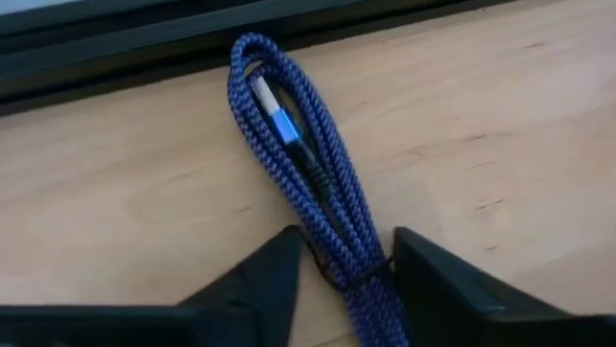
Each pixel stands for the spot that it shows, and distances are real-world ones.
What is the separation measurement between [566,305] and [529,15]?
11.2cm

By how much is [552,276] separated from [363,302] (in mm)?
72

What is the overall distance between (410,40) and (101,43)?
10.7cm

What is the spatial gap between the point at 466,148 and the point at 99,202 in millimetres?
126

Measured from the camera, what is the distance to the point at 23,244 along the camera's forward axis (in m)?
0.10

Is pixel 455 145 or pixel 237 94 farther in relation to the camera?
pixel 455 145

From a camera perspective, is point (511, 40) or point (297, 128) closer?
point (297, 128)

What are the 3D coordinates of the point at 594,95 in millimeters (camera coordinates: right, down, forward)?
(113, -31, 130)

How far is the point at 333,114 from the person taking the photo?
0.394ft

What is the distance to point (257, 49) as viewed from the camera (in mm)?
107

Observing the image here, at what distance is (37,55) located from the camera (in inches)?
4.18

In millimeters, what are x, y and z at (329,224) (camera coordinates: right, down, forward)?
(6, 15, 100)

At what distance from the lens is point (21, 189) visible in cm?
10.7

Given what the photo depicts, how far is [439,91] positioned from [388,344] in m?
0.09

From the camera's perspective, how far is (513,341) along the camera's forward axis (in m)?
0.05

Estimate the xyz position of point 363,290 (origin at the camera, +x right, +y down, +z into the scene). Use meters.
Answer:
(0.016, 0.034, 0.097)

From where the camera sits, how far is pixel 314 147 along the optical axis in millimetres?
105

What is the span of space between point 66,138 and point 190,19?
0.06 metres

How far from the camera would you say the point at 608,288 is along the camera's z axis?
0.380 ft

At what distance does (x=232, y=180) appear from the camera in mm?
110
